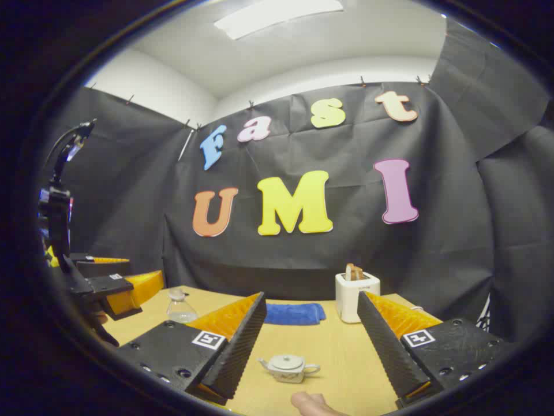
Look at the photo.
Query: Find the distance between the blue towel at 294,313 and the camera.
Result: 0.561 m
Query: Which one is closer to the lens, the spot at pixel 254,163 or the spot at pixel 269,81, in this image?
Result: the spot at pixel 254,163
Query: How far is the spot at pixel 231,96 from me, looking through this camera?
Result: 2.200 m
